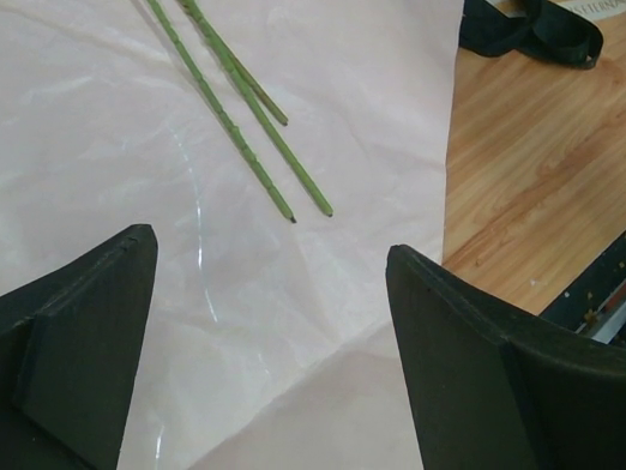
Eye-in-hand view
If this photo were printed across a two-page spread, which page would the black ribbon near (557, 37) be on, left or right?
Right
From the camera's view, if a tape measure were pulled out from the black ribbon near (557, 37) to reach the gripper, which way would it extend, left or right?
Left
